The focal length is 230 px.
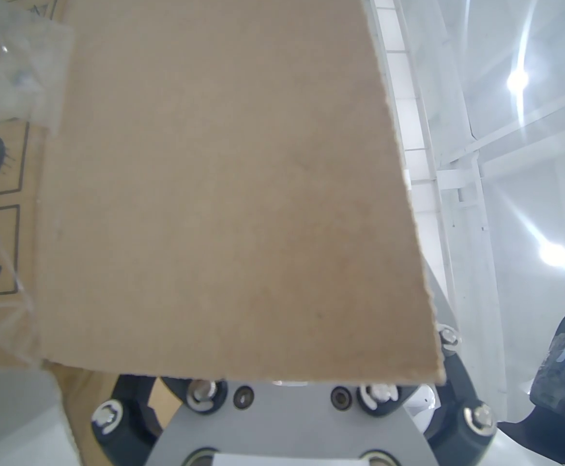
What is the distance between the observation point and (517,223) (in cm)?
361.2

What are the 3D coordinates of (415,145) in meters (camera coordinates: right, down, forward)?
(2.873, -1.896, 4.845)

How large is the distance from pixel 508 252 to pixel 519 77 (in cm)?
293.5

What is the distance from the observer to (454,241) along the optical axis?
4.58 m

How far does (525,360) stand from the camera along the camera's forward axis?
3592mm

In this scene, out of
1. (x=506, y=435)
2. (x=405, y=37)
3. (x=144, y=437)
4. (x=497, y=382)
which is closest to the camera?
(x=144, y=437)

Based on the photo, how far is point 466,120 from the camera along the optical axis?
405.7 centimetres

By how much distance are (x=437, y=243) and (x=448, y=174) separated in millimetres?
1455

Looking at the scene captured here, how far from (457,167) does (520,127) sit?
1.20 meters

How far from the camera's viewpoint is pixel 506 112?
3.47 meters

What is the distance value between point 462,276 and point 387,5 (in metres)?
6.27

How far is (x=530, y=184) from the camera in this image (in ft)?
11.09

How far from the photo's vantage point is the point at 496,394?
4.01 meters

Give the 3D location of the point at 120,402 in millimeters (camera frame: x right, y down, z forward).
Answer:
(-50, 52, 69)

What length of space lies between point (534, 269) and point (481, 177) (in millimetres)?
1829

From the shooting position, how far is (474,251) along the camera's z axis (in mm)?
4244

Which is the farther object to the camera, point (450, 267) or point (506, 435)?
point (450, 267)

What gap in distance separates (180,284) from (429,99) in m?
6.22

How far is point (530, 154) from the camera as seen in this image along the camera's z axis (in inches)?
130.36

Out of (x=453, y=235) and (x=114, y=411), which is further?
(x=453, y=235)

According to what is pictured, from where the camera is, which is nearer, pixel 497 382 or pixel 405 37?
pixel 497 382

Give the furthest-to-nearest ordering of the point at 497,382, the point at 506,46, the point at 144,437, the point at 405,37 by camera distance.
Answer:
the point at 405,37 > the point at 497,382 > the point at 506,46 > the point at 144,437

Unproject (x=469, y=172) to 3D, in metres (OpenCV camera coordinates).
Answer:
(3.616, -1.165, 4.202)
